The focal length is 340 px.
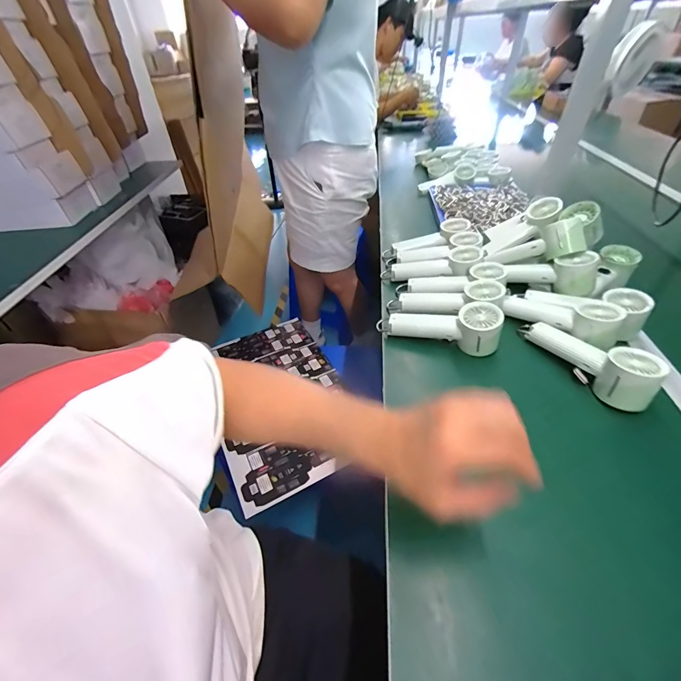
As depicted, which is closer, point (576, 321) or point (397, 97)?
point (576, 321)

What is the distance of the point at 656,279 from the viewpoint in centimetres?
103.7

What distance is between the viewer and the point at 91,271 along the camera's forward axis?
4.595 ft

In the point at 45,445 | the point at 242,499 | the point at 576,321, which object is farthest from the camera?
the point at 242,499

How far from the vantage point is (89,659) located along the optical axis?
16.7cm

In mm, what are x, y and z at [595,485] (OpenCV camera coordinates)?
(339, 193, 455)

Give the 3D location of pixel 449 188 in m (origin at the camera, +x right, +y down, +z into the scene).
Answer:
(0.322, -0.448, 1.005)

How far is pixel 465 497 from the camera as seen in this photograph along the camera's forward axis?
292 mm

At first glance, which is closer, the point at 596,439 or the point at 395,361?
the point at 596,439

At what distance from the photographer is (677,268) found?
0.983 meters

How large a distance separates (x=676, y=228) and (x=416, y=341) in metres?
0.985

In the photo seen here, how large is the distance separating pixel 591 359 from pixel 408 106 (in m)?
2.194

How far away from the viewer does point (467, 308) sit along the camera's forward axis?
0.544m

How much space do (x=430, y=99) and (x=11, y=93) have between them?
7.737 ft

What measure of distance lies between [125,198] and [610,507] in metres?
1.438

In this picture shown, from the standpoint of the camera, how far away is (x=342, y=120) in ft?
2.866

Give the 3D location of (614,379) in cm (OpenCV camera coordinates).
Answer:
(36.2, 5.1, 45.2)

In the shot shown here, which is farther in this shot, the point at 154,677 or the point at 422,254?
the point at 422,254

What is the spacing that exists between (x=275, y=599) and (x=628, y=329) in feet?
2.124

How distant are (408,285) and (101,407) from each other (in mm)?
557

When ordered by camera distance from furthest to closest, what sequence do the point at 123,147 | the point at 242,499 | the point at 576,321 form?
the point at 123,147 > the point at 242,499 > the point at 576,321

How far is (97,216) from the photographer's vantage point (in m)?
1.039

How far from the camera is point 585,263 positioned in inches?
22.91
